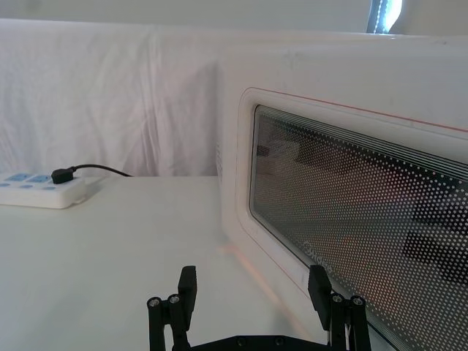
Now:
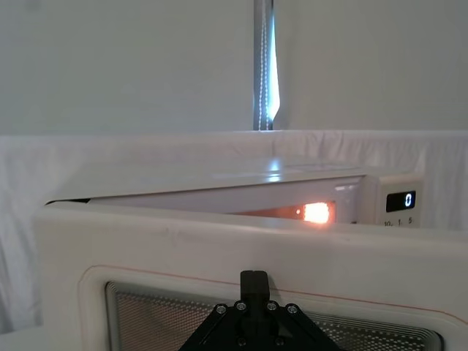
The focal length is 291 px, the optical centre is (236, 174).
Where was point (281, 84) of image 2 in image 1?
out of view
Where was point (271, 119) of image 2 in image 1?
[388, 29]
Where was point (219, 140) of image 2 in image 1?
[336, 40]
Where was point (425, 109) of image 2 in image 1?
out of view
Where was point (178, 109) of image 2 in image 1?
[292, 13]
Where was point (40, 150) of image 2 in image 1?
[185, 37]
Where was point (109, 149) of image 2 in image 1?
[238, 41]
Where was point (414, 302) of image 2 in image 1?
out of view
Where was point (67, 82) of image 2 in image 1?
out of view
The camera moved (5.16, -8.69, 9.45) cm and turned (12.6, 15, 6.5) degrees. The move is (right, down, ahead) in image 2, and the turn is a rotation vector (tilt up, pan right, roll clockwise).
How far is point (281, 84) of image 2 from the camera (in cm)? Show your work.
In image 1: out of view, so can't triangulate
Depth by eye ≈ 89.9 cm
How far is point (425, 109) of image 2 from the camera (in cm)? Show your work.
In image 1: out of view, so can't triangulate
Depth by eye ≈ 110.5 cm
